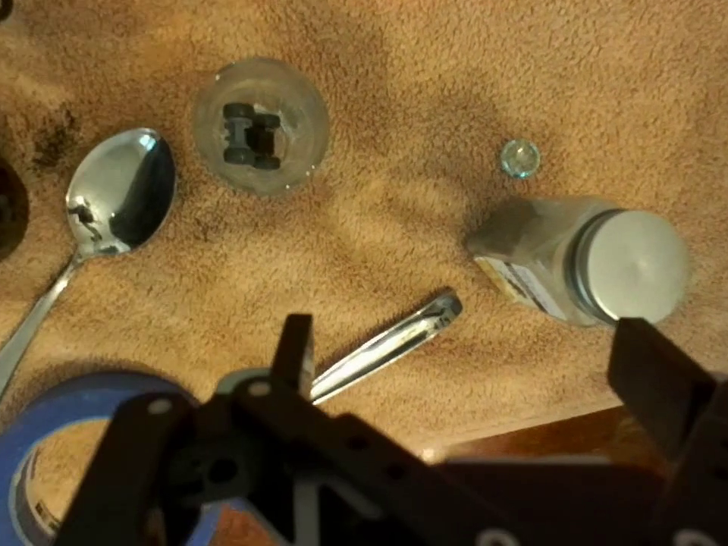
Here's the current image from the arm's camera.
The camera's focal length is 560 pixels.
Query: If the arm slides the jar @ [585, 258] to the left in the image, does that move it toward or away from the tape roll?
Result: toward
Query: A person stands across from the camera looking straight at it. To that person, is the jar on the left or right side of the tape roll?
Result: left
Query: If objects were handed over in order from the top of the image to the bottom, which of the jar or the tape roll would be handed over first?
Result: the jar
